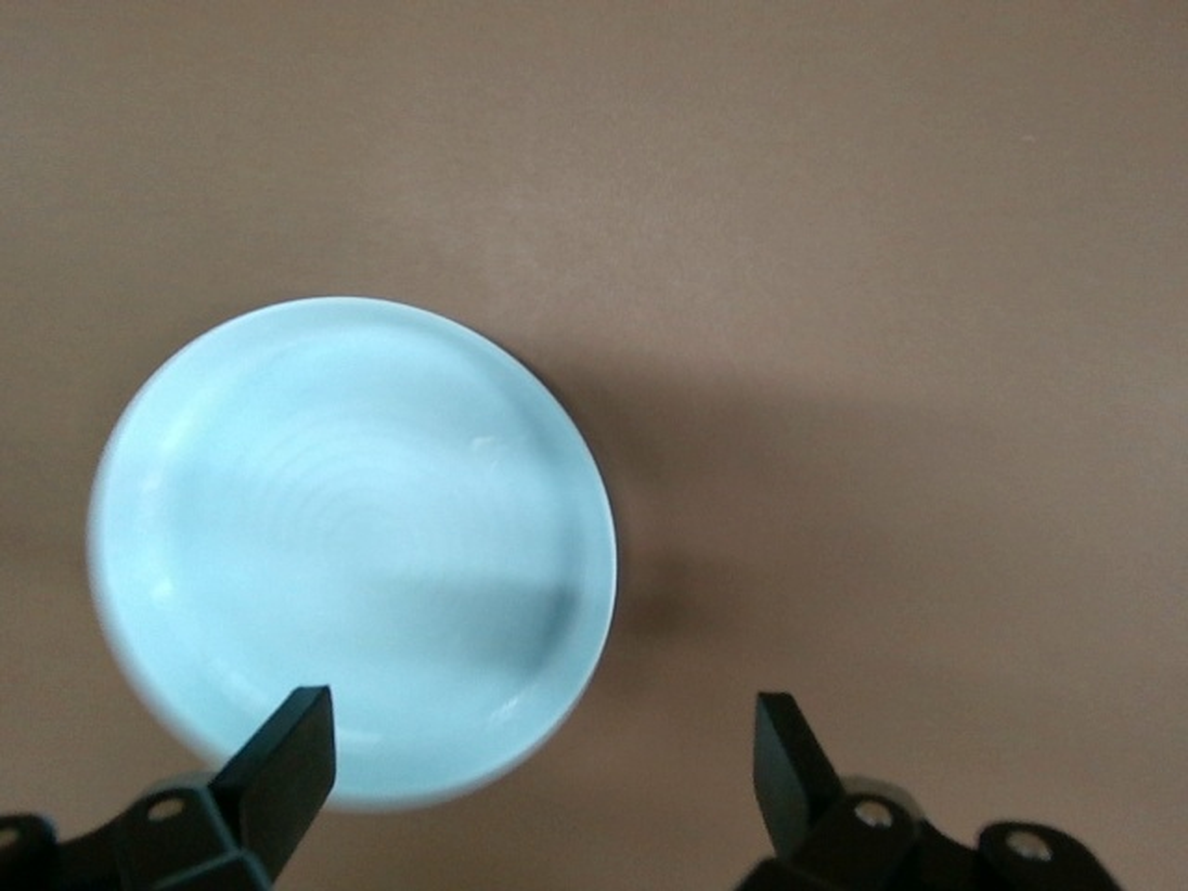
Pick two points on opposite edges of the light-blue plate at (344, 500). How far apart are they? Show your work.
Physical size ≈ 19.2 cm
Edges: (102, 457), (604, 638)
Size in pixels = √((604 − 102)² + (638 − 457)²) = 534 px
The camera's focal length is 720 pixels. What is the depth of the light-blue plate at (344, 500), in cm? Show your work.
Depth = focal length × physical size ÷ size in pixels = 720 × 19.2 ÷ 534 = 25.9 cm
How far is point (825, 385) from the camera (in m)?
0.255
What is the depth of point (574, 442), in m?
0.249
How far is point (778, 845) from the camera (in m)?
0.128
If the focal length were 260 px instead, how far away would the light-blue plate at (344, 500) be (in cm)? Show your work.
Depth = focal length × physical size ÷ size in pixels = 260 × 19.2 ÷ 534 = 9.3 cm
